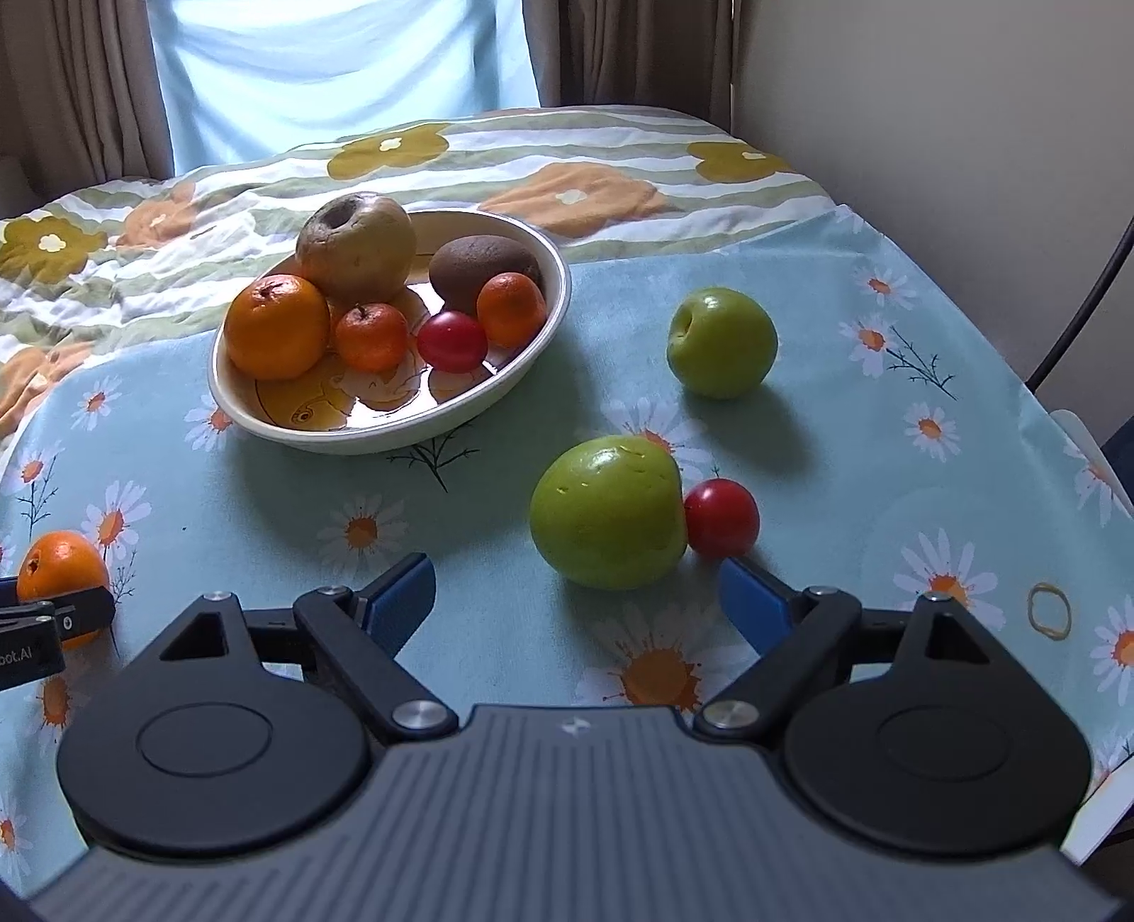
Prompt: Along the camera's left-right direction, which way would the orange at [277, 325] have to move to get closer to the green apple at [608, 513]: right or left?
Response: right

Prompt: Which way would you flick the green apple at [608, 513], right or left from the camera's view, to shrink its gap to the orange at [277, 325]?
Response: left

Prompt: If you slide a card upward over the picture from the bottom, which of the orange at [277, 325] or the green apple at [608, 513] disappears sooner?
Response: the green apple

